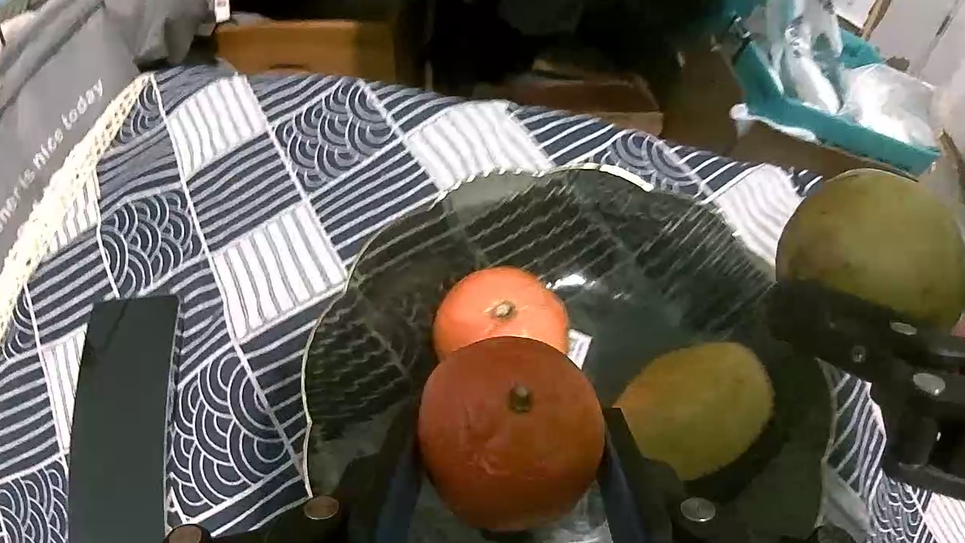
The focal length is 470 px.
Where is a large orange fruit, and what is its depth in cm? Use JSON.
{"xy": [511, 421], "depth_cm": 9.1}
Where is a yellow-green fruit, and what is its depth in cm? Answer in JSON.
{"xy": [700, 403], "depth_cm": 17.7}
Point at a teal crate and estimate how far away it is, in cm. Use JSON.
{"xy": [764, 97], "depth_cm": 44.3}
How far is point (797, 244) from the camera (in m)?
0.117
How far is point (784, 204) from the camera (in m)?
0.288
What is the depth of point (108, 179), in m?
0.252
